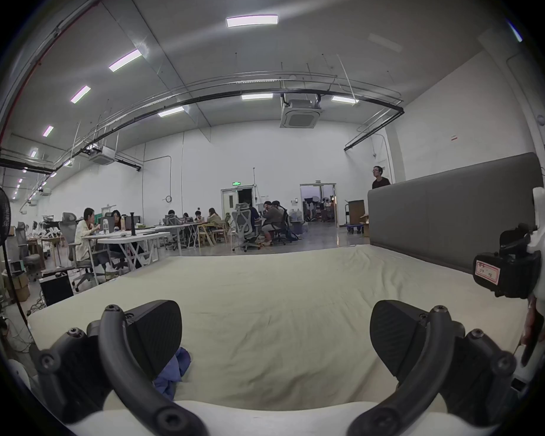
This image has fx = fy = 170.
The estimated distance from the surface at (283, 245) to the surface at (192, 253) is 2.42 metres.
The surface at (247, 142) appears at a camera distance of 7.18 metres.
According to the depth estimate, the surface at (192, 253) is 3.95 metres from the camera.
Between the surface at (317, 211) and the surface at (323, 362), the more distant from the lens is the surface at (317, 211).
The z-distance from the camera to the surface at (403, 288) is 0.52 metres.
